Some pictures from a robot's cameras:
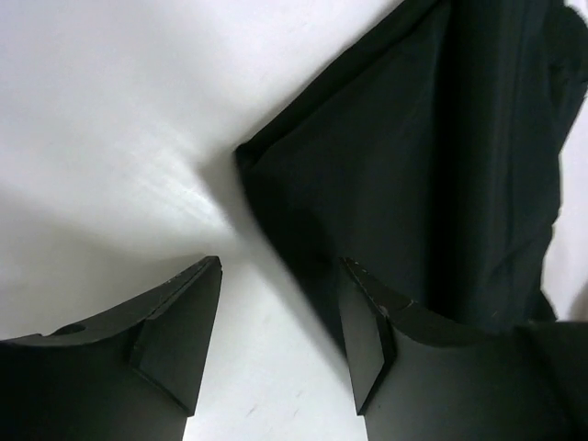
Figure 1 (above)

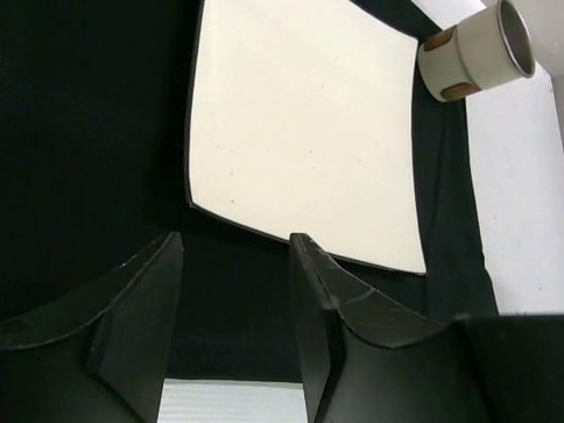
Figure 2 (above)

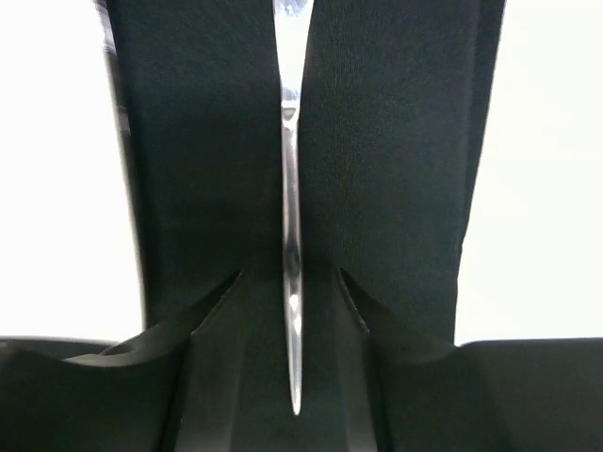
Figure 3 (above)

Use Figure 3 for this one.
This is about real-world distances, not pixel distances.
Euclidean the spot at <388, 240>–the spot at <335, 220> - 0.9 inches.
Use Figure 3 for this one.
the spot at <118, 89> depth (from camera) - 5.2 inches.
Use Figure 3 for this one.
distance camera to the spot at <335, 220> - 6.0 inches.
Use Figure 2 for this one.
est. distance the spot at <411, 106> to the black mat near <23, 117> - 13.1 inches.
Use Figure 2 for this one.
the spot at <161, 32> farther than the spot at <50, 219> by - 2.3 inches.
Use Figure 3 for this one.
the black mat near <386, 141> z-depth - 5.6 inches.
